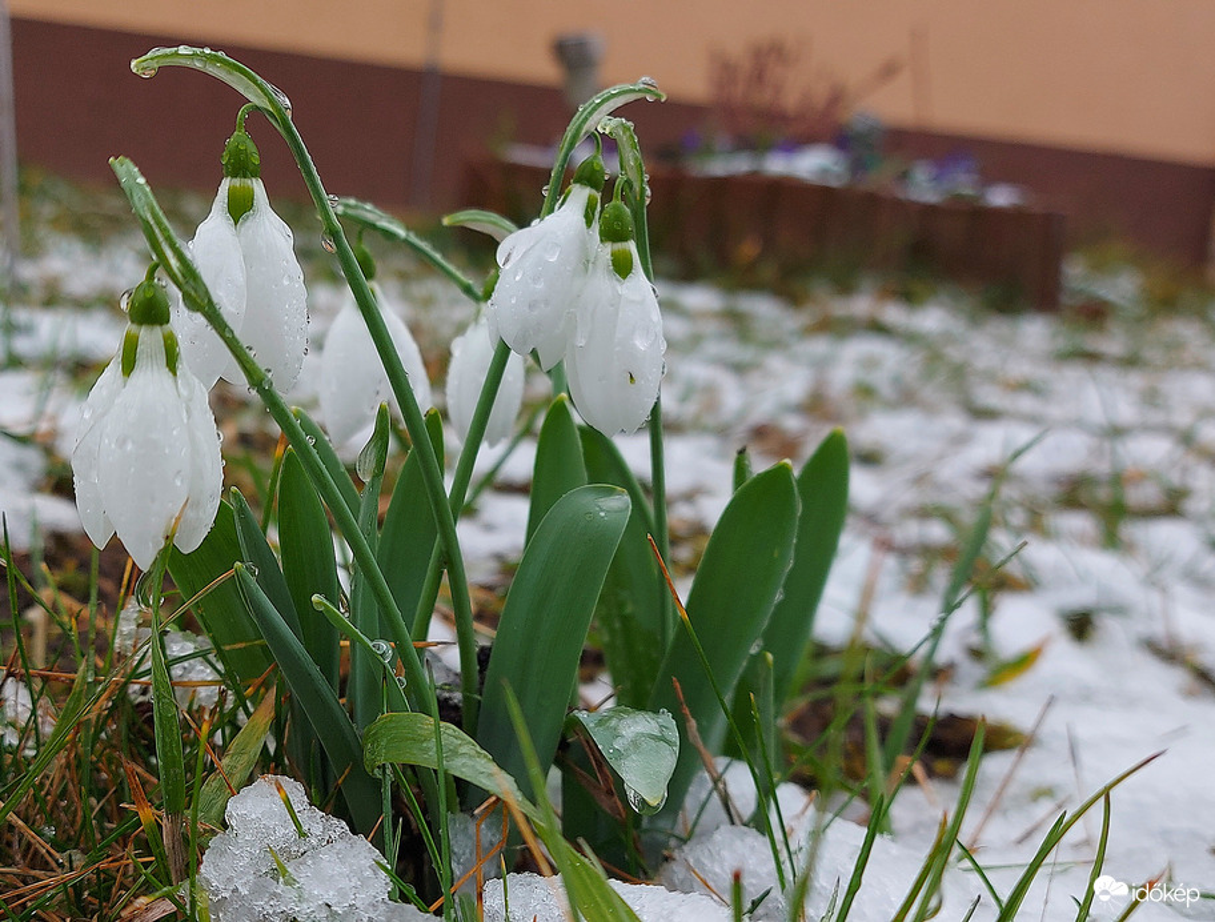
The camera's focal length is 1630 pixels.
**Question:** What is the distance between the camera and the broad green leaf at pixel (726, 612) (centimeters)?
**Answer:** 20.9

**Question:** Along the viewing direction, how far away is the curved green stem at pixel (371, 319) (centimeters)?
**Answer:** 17.9

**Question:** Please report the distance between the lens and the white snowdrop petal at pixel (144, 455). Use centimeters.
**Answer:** 16.1

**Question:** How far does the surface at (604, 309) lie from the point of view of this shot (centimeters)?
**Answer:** 17.8

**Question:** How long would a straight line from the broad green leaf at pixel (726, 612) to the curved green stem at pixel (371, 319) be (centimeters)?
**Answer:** 6.2

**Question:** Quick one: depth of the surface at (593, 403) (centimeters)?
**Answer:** 18.0

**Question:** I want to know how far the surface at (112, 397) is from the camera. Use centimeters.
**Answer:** 16.5

